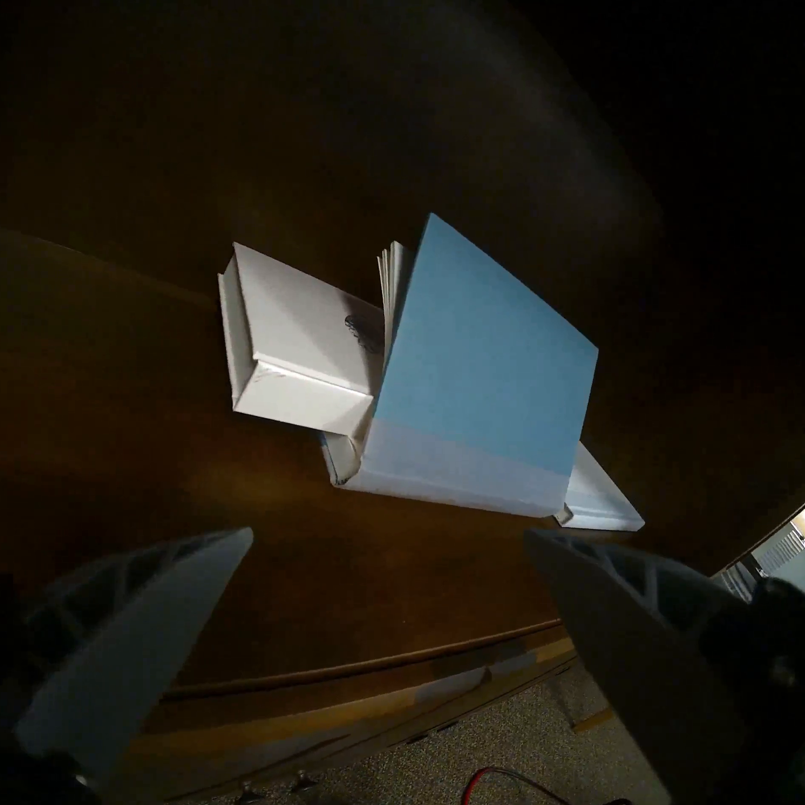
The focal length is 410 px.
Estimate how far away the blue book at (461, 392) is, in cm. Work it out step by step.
Physical size ≈ 17.4 cm
Edge pixels: (436, 501), (493, 260)
Size in pixels = sqrt((493 - 436)^2 + (501 - 260)^2) = 248 px
Distance from the camera = focal length * physical size / size in pixels = 410 * 17.4 / 248 = 28.8 cm
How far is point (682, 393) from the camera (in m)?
0.551
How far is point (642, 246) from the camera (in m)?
0.440
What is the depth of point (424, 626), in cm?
21.6
